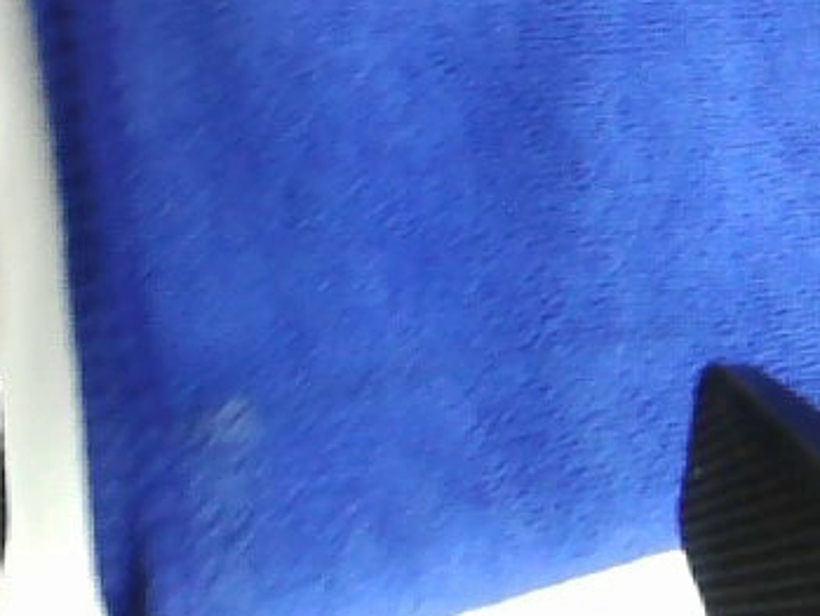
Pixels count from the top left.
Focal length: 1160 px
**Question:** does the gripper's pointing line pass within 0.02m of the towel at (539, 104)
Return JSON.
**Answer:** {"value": false}

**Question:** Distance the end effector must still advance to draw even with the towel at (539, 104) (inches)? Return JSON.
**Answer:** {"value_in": 2.2}

